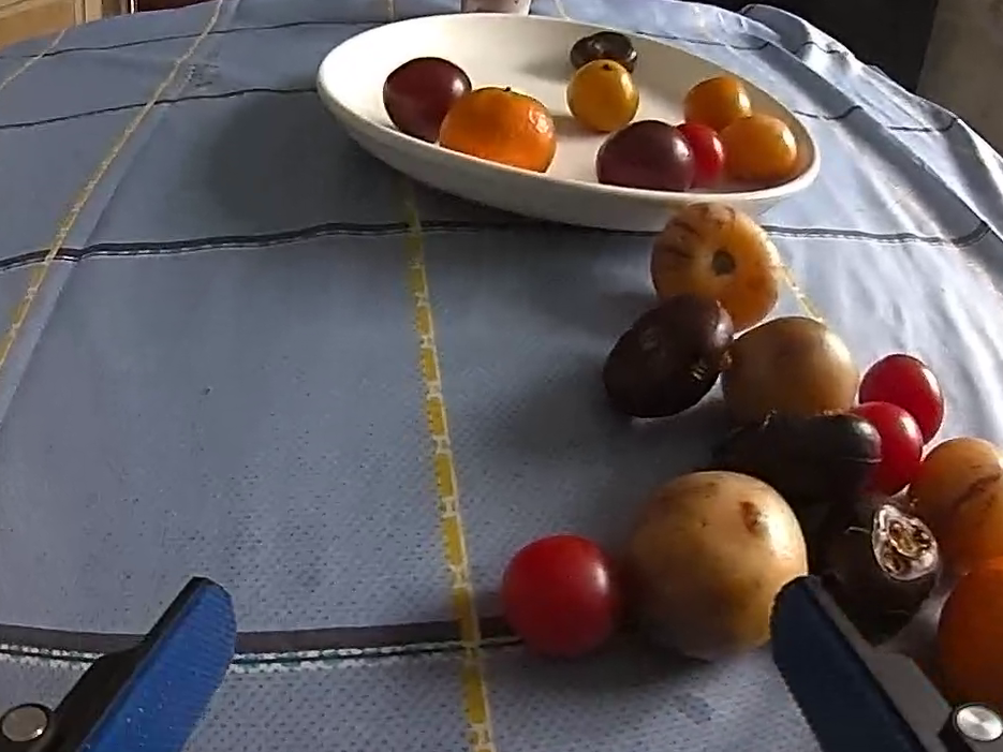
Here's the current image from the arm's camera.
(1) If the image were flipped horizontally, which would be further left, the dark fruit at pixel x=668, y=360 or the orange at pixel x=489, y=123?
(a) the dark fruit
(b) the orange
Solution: (a)
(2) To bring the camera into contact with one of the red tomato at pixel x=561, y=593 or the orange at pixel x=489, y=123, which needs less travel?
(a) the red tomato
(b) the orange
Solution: (a)
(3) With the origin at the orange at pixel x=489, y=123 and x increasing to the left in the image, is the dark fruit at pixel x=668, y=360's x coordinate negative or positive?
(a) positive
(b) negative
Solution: (b)
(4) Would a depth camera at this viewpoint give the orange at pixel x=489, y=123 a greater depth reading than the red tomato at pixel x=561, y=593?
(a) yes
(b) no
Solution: (a)
